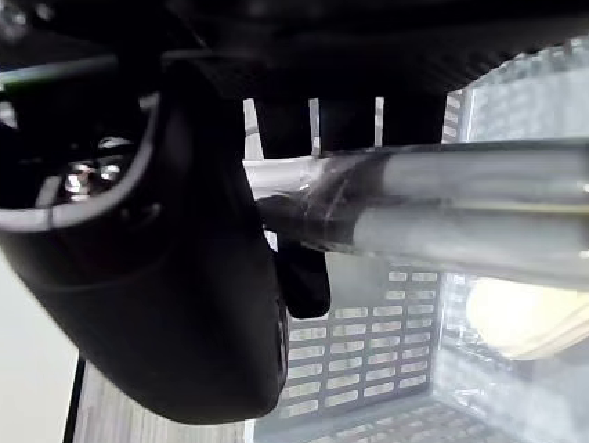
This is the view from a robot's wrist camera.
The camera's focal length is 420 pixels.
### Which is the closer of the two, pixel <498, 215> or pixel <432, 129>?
pixel <498, 215>

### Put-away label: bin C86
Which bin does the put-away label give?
Bin C86

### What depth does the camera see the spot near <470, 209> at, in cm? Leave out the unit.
7

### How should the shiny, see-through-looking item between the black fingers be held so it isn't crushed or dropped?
Gently but firmly

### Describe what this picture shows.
A black robotic gripper holds a shiny, greyish tube-like item above a light grey plastic basket with slotted sides, with a pale yellow item off to the right.

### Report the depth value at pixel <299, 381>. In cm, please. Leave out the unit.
30

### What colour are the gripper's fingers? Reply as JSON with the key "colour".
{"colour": "black"}

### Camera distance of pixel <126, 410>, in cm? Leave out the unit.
161

